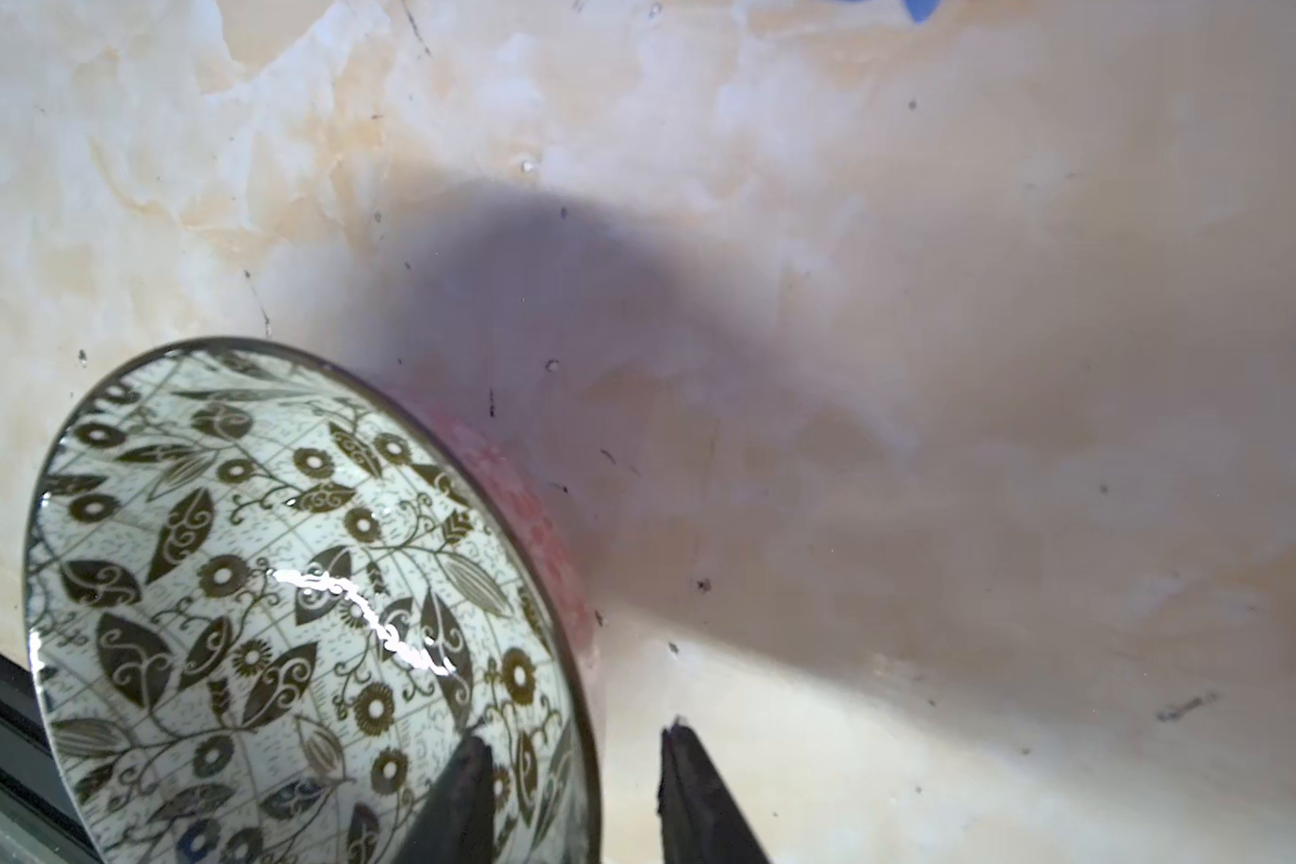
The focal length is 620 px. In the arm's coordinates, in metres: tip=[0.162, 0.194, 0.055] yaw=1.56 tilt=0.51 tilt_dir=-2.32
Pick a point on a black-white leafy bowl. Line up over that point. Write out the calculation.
Black-white leafy bowl: pixel (250, 613)
Where the gripper would land: (646, 624)
Offset right in the image ~ -0.086 m
Offset up in the image ~ -0.001 m
Image right, in the arm's axes = (cos(yaw), sin(yaw)) = (cos(1.56), sin(1.56)) = (0.011, 1.000)
Image up, in the arm's axes = (-sin(yaw), cos(yaw)) = (-1.000, 0.011)
Move = offset right * image right + offset up * image up = -0.086 * (0.011, 1.000) + (-0.001) * (-1.000, 0.011) = (0.000, -0.086) m
Target = tip + move = (0.162, 0.194) + (0.000, -0.086) = (0.162, 0.108) m
Length of the move = sqrt(0.000**2 + (-0.086)**2) = 0.086 m
Lined up to begin with (within 0.02 m)? 0.086 >= 0.02, so no
